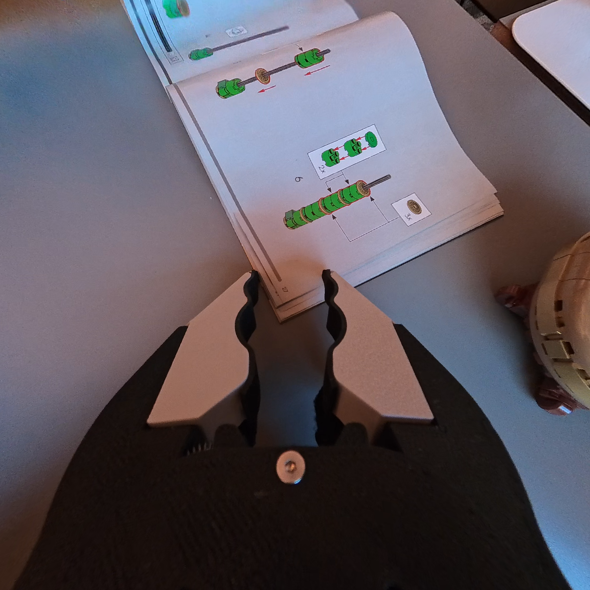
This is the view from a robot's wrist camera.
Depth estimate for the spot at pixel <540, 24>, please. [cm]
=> 22.5 centimetres
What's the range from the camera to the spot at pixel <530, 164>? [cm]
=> 18.7 centimetres
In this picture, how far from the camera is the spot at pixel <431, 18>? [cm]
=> 22.7 centimetres
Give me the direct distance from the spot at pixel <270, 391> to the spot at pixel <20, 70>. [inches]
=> 12.1 inches
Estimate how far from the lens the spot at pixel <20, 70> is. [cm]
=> 19.2 centimetres
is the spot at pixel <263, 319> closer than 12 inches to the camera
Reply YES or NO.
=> YES
